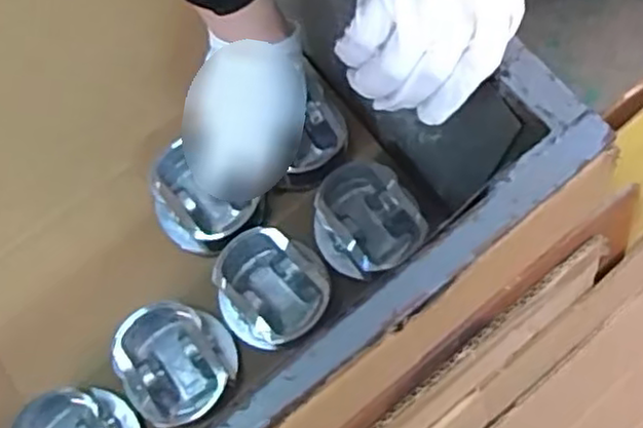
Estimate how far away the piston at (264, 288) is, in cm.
58.7
